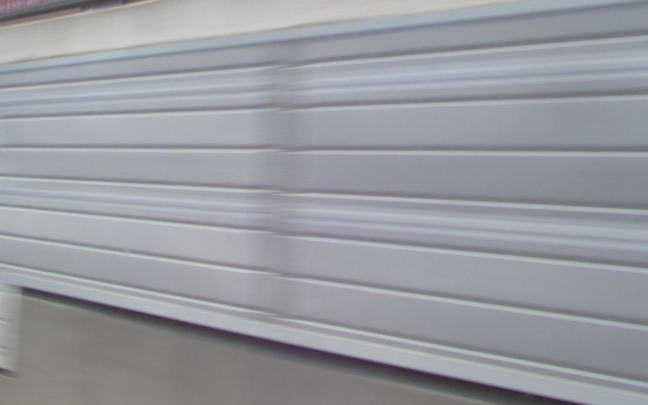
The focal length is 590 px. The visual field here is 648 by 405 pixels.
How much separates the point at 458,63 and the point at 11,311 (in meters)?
2.93

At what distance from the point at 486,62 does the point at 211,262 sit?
1.43m

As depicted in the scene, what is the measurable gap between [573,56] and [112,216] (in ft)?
7.37

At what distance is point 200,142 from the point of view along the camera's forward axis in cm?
269

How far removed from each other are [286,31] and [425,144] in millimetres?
813

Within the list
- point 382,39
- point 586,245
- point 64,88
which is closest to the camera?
point 586,245

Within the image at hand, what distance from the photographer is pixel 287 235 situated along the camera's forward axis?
8.06 feet

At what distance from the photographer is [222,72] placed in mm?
2637

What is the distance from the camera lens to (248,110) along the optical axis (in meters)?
2.58

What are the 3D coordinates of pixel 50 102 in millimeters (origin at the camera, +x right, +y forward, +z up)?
(-1521, 3255, 536)

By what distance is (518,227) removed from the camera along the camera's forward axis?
2.00 m

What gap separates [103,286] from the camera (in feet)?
10.0

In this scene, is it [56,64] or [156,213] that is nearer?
[156,213]

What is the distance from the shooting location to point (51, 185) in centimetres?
326

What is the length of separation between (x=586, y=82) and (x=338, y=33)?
0.94 meters

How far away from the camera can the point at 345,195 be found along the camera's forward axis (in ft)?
7.64

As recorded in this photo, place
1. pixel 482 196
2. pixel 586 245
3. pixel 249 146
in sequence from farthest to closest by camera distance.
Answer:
pixel 249 146 → pixel 482 196 → pixel 586 245

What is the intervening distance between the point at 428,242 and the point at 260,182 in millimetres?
787

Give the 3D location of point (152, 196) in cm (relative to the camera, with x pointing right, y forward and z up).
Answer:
(-84, 286, 3)

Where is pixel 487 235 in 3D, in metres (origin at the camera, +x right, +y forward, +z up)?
(0.56, 2.06, -0.11)

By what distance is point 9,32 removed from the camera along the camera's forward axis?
3550 millimetres

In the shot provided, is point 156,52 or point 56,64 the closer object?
point 156,52
